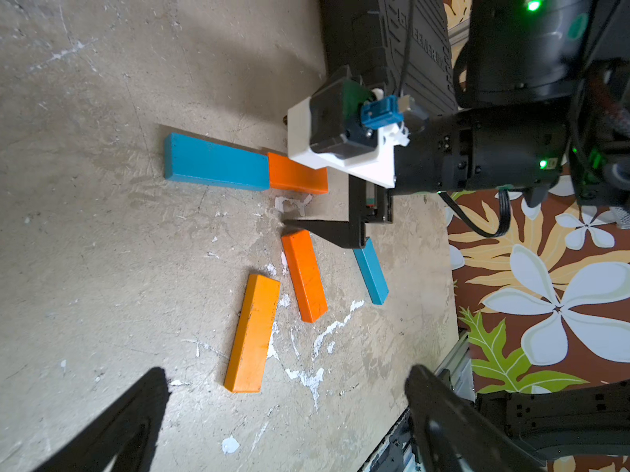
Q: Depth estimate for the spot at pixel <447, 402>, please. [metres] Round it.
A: 0.08 m
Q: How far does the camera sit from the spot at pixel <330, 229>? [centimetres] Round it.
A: 23 cm
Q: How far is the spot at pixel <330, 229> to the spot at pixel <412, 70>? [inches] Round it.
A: 11 in
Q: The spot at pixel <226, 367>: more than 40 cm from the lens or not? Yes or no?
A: no
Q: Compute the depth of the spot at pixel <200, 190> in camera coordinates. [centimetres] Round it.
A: 21 cm
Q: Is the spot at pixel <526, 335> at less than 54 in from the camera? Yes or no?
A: yes
